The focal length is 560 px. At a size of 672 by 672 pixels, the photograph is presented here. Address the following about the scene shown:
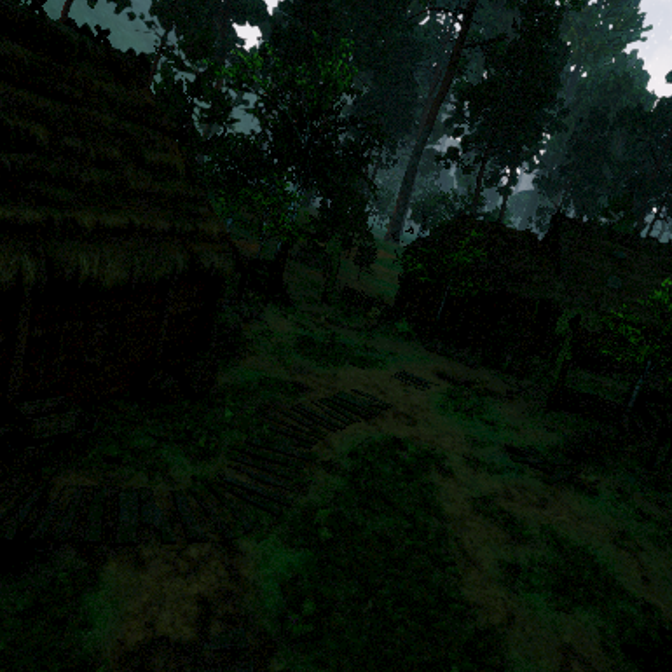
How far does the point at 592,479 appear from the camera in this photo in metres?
14.8

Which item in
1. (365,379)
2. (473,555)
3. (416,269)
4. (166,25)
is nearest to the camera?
(473,555)

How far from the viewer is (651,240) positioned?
113 feet

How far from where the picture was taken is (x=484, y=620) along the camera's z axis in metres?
9.42

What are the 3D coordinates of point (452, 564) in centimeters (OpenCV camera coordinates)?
(221, 430, 1050)

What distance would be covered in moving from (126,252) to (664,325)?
17242mm

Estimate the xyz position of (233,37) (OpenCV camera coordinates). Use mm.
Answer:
(-12551, -36587, 68375)

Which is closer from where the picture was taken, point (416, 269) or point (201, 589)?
point (201, 589)

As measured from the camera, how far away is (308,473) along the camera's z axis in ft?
39.3

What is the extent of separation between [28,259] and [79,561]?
4.82m

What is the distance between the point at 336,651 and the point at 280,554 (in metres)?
1.82

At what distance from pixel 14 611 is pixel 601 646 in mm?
9199

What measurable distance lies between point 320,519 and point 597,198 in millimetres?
72803

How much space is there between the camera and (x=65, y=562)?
7.91 meters

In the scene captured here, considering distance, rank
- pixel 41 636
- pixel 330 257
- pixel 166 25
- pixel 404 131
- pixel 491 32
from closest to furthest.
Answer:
pixel 41 636 < pixel 330 257 < pixel 166 25 < pixel 404 131 < pixel 491 32

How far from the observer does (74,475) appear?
32.5ft

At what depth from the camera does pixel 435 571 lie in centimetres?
1018

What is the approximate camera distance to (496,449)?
1597 cm

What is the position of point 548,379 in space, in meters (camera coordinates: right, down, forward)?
(9.74, 2.00, 25.24)

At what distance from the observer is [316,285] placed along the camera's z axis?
118ft

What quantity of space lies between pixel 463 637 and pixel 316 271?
1374 inches

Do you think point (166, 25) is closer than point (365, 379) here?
No

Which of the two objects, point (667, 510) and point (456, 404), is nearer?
point (667, 510)
